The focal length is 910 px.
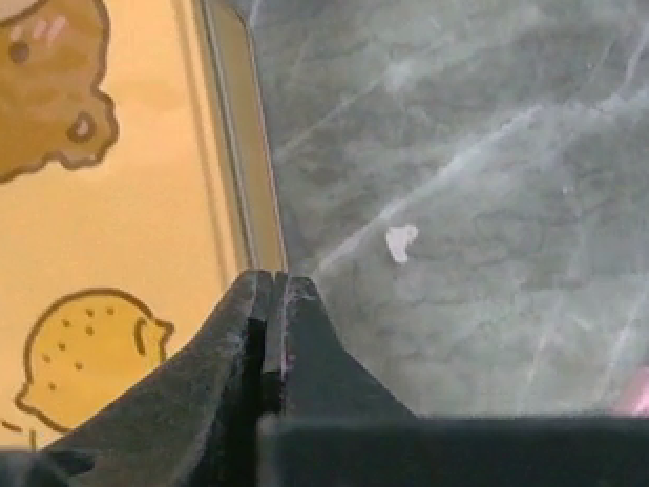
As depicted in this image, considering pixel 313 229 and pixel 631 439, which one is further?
pixel 313 229

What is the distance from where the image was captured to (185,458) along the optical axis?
0.075m

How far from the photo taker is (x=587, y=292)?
22.1 cm

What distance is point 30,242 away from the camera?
0.185 meters

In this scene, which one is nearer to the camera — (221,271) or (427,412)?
(221,271)

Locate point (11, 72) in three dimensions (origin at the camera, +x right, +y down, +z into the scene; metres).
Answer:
(-0.065, -0.035, 0.186)

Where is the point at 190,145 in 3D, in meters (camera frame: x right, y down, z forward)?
(-0.027, -0.020, 0.180)

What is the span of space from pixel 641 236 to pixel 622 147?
0.071 feet

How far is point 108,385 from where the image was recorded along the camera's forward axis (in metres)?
0.182

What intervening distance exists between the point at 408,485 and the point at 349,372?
6.6cm

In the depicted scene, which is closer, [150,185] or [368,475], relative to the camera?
[368,475]

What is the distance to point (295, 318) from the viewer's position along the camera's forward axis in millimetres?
120

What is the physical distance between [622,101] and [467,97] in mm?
37

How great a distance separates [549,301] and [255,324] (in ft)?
0.403

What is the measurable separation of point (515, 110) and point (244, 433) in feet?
0.508

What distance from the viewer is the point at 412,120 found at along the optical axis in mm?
229

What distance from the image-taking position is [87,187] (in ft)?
0.601

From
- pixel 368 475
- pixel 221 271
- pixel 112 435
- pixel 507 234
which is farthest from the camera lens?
pixel 507 234

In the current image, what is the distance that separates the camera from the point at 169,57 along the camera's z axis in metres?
0.181

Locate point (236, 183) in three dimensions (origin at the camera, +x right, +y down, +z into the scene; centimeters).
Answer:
(-1.8, -1.2, 18.7)

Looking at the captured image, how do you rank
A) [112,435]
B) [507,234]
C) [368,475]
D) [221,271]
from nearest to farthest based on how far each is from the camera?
[368,475], [112,435], [221,271], [507,234]

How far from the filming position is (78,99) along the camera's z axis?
18.4cm
